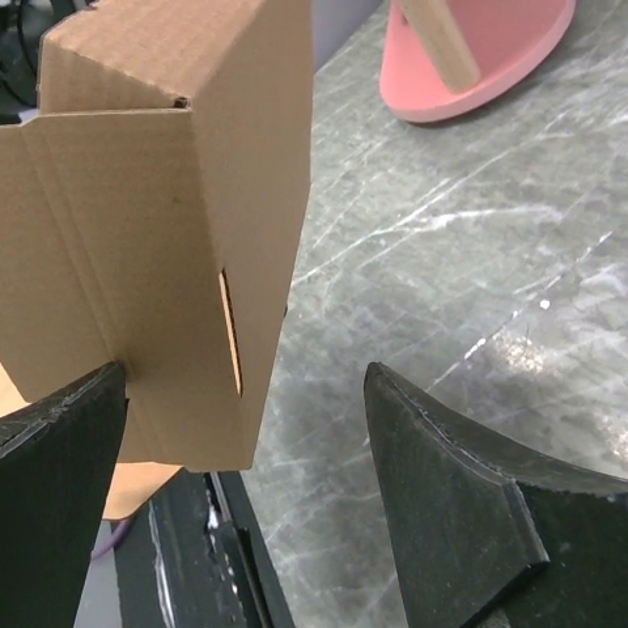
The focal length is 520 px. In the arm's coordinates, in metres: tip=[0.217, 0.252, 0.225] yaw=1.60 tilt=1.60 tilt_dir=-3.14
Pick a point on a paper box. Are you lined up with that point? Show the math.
Paper box: at (123, 228)
Where the gripper would land if lowered vertically: (509, 555)
Error right in the image ≈ 0.006 m, after correcting for the viewing angle (in raw pixels, the point is left of the landing spot)
Error up in the image ≈ 0.012 m
Image right, in the arm's axes = (cos(yaw), sin(yaw)) = (cos(1.60), sin(1.60)) = (-0.029, 1.000)
Image up, in the arm's axes = (-sin(yaw), cos(yaw)) = (-1.000, -0.029)
Move = error right × image right + error up × image up = 0.006 × (-0.029, 1.000) + 0.012 × (-1.000, -0.029) = (-0.012, 0.006) m
Target = tip + move = (0.217, 0.252) + (-0.012, 0.006) = (0.205, 0.258) m
Distance to move = √((-0.012)² + 0.006²) = 0.013 m
Lined up (within 0.02 m)? 0.013 < 0.02, so yes
